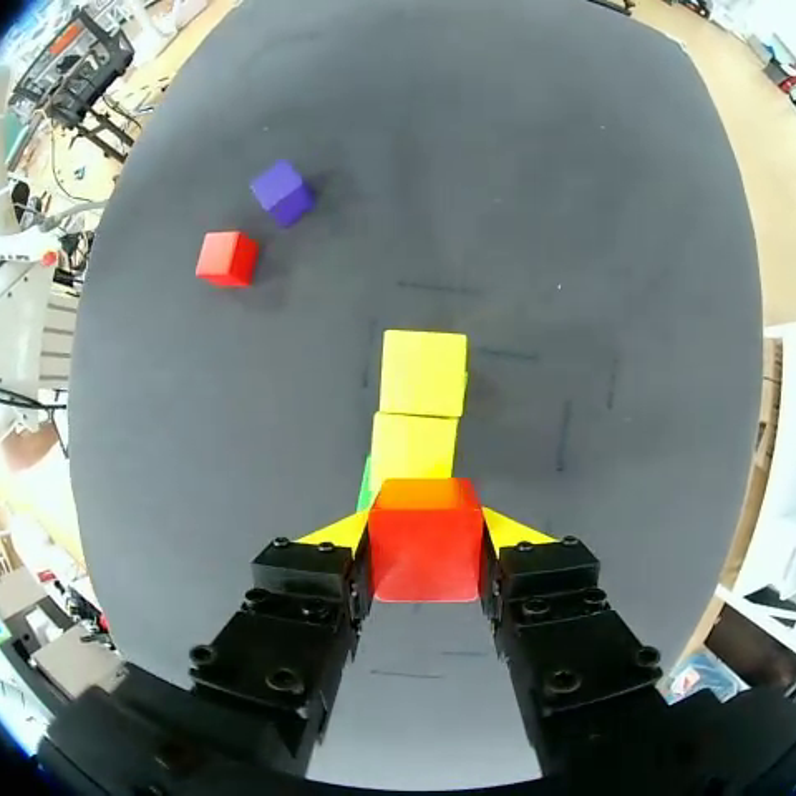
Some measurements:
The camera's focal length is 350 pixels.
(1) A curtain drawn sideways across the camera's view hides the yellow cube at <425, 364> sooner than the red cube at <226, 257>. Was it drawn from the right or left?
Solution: right
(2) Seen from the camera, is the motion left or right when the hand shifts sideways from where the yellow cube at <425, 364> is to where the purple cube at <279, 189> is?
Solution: left
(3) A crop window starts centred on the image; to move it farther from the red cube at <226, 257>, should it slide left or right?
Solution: right
